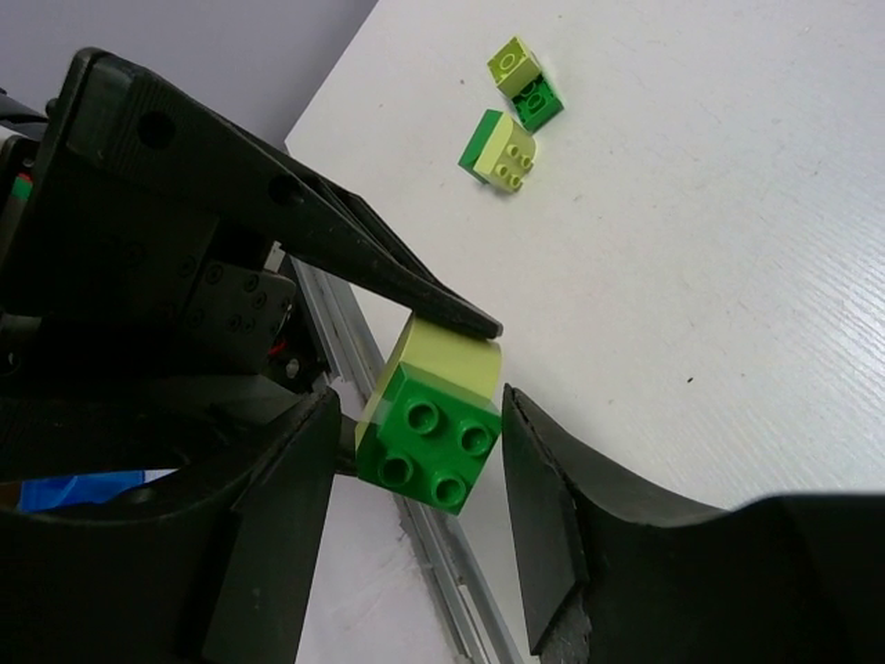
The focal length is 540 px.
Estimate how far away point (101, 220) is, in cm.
12.6
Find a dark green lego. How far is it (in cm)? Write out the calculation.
Position in the image: (432, 439)
Edge pixels: (377, 417), (482, 466)
Apparent span = √((482 - 377)² + (466 - 417)²) = 116 px
Actual span ≈ 3.2 cm
Distance = focal length × actual span / apparent span = 540 × 3.2 / 116 = 14.9 cm
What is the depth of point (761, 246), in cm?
28.4
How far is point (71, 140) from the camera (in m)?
0.111
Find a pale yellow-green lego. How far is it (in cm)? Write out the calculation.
Position in the image: (515, 68)
Edge pixels: (495, 84), (530, 53)
Apparent span = √((530 - 495)² + (84 - 53)²) = 47 px
Actual span ≈ 3.3 cm
Distance = focal length × actual span / apparent span = 540 × 3.3 / 47 = 37.9 cm
